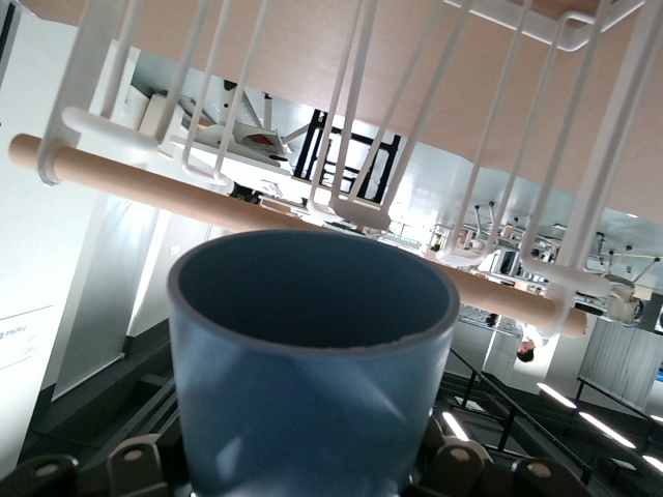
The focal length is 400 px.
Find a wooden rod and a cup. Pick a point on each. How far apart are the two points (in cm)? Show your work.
Wooden rod: at (208, 202), depth ≈ 16.1 cm
Cup: at (312, 405), depth ≈ 7.4 cm
Difference in the image plane ≈ 6.7 cm
Depth difference = 16.1 - 7.4 = 8.7 cm
Straight-line distance = √(difference in the image plane² + depth difference²) = √(6.7² + 8.7²) = 11.0 cm
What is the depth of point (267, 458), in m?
0.081
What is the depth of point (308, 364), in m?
0.071
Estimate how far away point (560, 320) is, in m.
0.168
